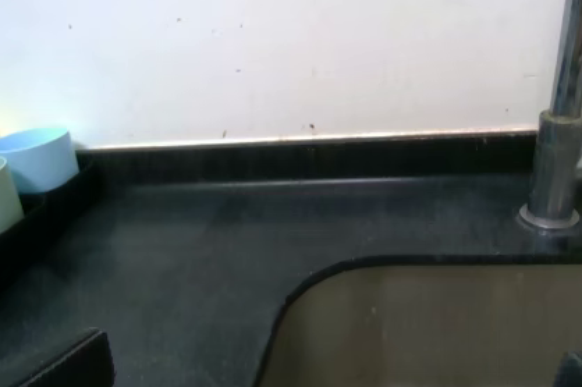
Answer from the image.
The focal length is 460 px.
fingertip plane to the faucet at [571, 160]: 27.6 centimetres
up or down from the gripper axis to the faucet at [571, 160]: Down
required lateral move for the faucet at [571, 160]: Right
